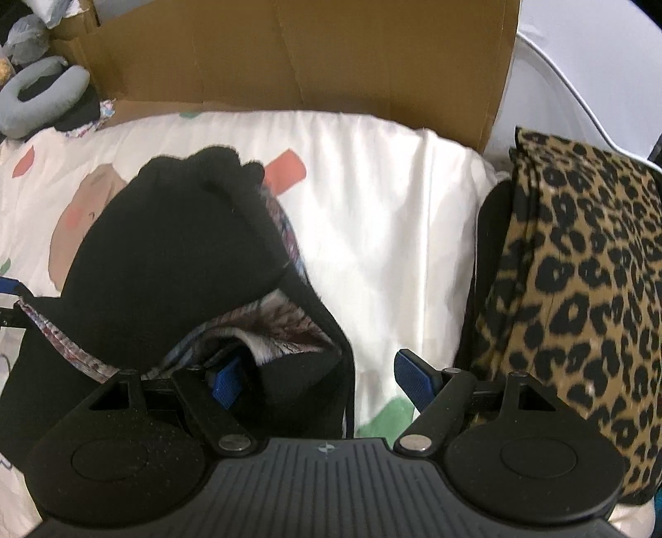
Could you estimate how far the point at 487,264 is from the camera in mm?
204

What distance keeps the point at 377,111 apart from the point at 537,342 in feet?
0.979

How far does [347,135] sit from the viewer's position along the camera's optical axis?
296 mm

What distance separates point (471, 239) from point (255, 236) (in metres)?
0.170

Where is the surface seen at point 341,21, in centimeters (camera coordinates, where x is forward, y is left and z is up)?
(22.8, -1.6, 26.0)

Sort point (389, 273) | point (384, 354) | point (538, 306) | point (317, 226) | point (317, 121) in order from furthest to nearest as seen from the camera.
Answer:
1. point (317, 121)
2. point (317, 226)
3. point (389, 273)
4. point (384, 354)
5. point (538, 306)

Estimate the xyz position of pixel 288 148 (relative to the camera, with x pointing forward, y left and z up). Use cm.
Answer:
(31.1, 4.2, 14.2)

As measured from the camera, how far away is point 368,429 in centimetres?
17.0

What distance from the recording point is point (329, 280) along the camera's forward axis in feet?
0.762

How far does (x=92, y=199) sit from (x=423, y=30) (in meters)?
0.432

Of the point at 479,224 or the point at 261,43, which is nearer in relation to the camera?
the point at 479,224

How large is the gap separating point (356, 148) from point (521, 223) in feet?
0.600

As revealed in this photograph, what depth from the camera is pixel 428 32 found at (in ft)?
0.655

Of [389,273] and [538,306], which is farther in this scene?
[389,273]

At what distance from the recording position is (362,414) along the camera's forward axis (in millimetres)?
177

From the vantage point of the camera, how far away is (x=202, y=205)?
0.225 meters

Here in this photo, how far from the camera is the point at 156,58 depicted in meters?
0.380

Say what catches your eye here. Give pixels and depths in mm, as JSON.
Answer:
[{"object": "cardboard wall", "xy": [290, 54], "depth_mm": 295}]
